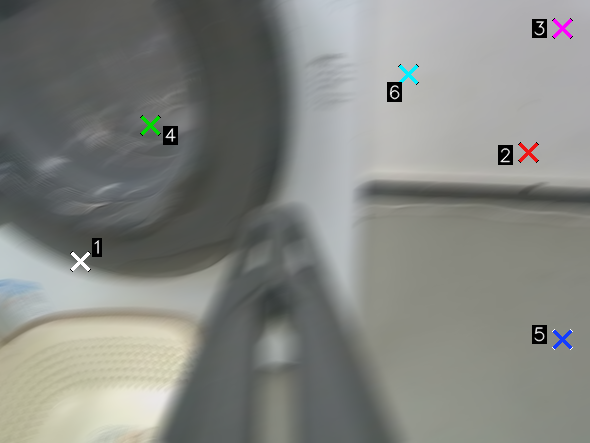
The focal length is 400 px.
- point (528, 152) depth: 900 millimeters.
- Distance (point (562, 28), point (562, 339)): 569 millimeters.
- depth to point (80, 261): 503 millimeters.
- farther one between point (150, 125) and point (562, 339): Point (562, 339).
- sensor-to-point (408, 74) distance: 845 millimeters.
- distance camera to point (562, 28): 753 millimeters.
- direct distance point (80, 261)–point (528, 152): 916 millimeters.
